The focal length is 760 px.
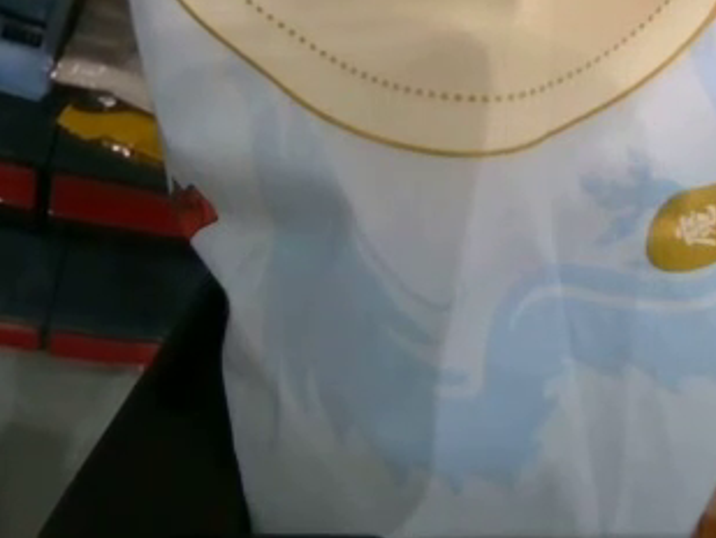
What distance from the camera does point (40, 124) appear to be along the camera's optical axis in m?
0.68

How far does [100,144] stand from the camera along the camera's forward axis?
0.69 m

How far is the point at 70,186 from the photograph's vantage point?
2.244 feet

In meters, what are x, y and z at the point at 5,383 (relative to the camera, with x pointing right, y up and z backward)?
(-0.454, -0.147, -1.039)

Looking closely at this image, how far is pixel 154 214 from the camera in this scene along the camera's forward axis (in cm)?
70.5

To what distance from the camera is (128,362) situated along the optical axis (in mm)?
1073

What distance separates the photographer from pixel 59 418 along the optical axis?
1.05 meters

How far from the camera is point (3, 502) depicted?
1017 millimetres

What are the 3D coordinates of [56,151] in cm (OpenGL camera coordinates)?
(-26.1, 10.3, -67.7)

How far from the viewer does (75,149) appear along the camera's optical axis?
0.68m

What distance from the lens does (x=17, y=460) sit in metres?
1.03
